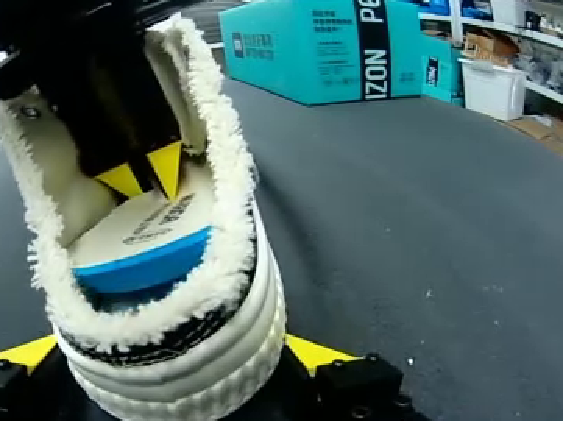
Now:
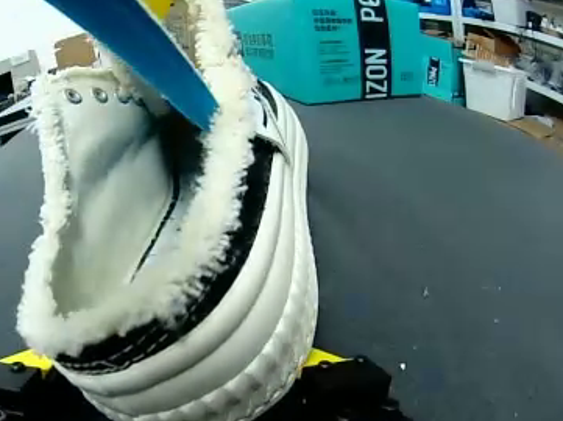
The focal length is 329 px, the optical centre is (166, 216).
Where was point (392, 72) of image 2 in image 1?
[391, 73]
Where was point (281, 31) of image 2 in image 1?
[280, 32]
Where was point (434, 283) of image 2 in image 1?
[435, 282]
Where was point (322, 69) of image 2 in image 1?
[321, 70]
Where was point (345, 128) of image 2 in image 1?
[345, 129]
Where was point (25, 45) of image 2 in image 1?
hidden
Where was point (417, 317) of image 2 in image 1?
[418, 316]
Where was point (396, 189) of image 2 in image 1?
[397, 189]
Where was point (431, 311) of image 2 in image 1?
[432, 310]
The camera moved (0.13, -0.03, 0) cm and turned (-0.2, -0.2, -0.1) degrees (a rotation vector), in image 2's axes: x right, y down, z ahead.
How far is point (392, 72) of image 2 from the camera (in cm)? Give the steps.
In image 1: (391, 73)
Lens distortion: too large to triangulate
Depth by eye ≈ 34.6 cm
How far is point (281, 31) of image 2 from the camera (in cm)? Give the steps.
In image 1: (280, 32)
Lens distortion: too large to triangulate
Depth by eye ≈ 36.2 cm
